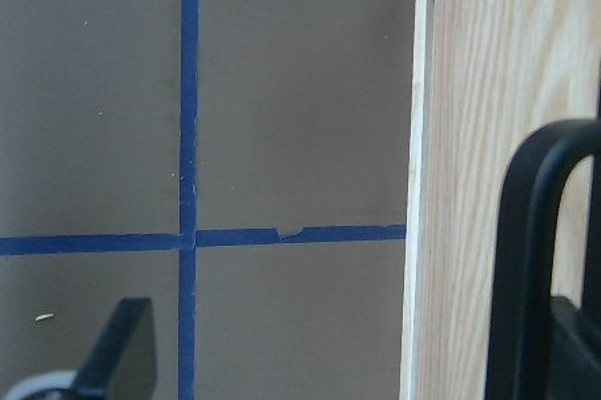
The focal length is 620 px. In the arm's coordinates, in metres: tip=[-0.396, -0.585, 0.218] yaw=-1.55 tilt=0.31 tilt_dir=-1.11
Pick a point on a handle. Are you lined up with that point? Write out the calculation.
Handle: pixel (516, 314)
Going straight down, the gripper lands at: (219, 205)
Offset right in the picture ≈ 0.030 m
Offset up in the picture ≈ 0.006 m (as if seen from straight overhead; perspective puts the point's pixel below the landing spot)
Picture right, in the arm's axes = (cos(yaw), sin(yaw)) = (cos(-1.55), sin(-1.55)) = (0.021, -1.000)
Picture up, in the arm's axes = (-sin(yaw), cos(yaw)) = (1.000, 0.021)
Move = offset right · picture right + offset up · picture up = 0.030 · (0.021, -1.000) + 0.006 · (1.000, 0.021) = (0.007, -0.030) m
Goal = tip + move = (-0.396, -0.585) + (0.007, -0.030) = (-0.389, -0.615) m
Distance to move = √(0.007² + (-0.030)²) = 0.031 m
Lined up (within 0.02 m)? 0.031 ≥ 0.02, so no
